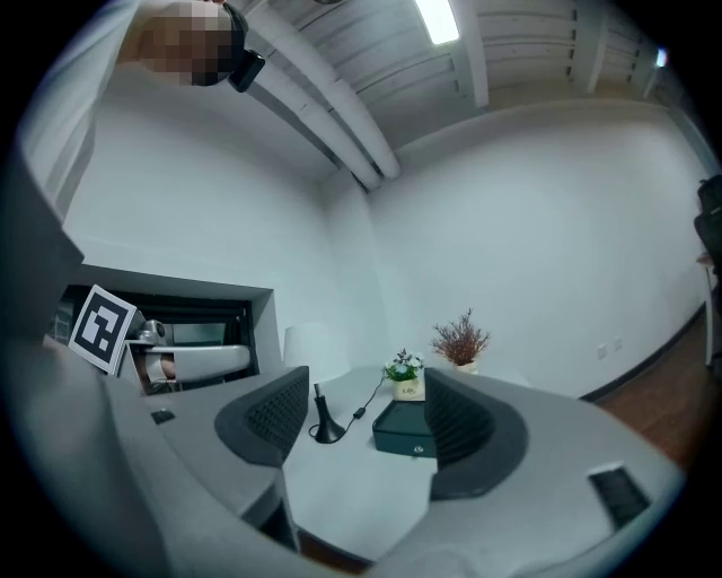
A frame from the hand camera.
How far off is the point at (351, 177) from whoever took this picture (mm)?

I'd estimate 1437 mm.

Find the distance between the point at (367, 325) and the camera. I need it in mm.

1222 mm, roughly.

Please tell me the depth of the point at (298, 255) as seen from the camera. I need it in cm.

Roughly 110.2 cm from the viewpoint.

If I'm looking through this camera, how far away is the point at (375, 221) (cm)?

149.9 cm.

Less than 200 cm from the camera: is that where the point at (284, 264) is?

Yes.

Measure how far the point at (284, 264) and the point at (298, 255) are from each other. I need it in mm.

149 mm or so.

